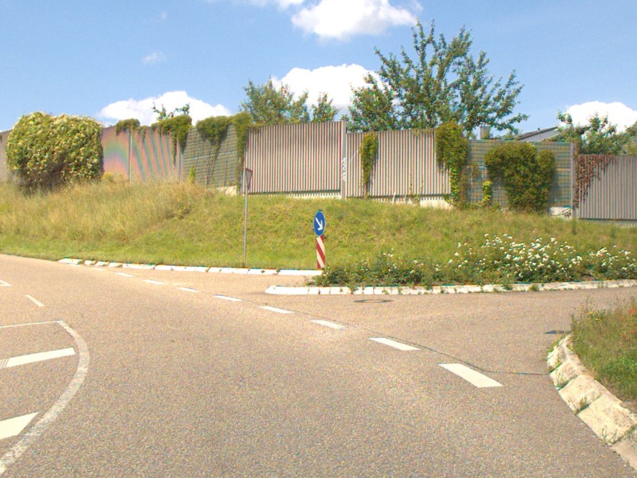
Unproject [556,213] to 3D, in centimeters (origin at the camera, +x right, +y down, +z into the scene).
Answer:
(995, -102, 3847)

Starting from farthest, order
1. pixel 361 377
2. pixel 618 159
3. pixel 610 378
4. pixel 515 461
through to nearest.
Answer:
pixel 618 159
pixel 361 377
pixel 610 378
pixel 515 461

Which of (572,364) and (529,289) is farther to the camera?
(529,289)

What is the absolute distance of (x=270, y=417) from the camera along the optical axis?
24.7ft

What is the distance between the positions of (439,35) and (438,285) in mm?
24654

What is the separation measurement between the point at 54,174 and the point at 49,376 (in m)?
44.5

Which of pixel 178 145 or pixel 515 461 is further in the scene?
pixel 178 145

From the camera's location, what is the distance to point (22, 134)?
54162mm

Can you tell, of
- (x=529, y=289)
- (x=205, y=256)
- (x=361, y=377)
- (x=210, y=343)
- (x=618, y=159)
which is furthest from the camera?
(x=618, y=159)

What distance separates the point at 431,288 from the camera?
2169 cm

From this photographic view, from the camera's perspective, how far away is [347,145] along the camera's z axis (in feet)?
132

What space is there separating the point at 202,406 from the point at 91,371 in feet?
8.41

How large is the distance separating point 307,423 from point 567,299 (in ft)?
43.9

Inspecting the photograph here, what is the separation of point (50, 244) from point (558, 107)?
85.0 ft

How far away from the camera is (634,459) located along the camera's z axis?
598cm

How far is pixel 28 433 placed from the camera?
702cm

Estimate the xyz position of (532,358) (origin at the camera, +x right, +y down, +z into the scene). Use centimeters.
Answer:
(240, 128, 1036)

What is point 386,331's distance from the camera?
46.4 feet

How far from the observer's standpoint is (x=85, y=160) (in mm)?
51540

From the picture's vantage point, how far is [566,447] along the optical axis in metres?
6.27

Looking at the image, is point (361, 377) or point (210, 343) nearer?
point (361, 377)

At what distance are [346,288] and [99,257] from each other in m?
16.3

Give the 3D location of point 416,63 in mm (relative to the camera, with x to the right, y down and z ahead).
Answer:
(4502, -7692, 42287)
